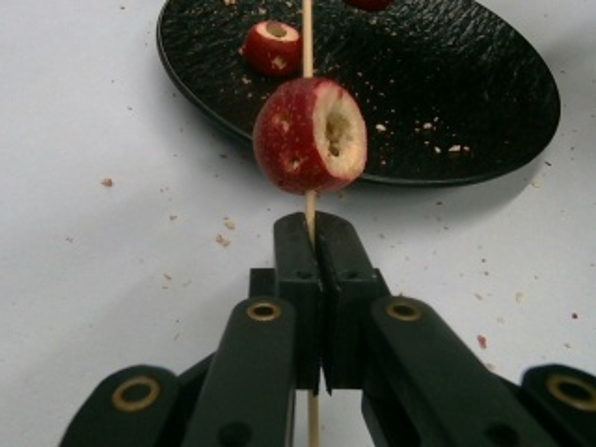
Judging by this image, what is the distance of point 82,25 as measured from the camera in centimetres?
22.3

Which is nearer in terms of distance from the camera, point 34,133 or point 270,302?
point 270,302

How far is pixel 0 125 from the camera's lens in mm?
168

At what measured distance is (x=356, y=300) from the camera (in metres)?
0.077

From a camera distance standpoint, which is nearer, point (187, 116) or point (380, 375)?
point (380, 375)

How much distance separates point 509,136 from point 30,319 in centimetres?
20.7

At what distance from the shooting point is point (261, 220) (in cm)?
16.2

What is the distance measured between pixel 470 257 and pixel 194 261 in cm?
11.0

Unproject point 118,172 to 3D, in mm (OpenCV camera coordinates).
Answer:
(-75, -21, 164)

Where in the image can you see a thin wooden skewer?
(306, 36)

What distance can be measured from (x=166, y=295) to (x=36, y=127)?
104 mm

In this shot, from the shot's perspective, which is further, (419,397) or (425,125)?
(425,125)

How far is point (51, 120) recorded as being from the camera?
0.175 metres

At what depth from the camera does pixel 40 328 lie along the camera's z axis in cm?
12.1

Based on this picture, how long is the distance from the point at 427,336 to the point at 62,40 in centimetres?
24.0

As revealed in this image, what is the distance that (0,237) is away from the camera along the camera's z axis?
137 millimetres

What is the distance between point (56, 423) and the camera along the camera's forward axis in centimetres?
10.8

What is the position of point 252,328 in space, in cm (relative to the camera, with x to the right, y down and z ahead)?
(-0.8, 1.7, 6.7)
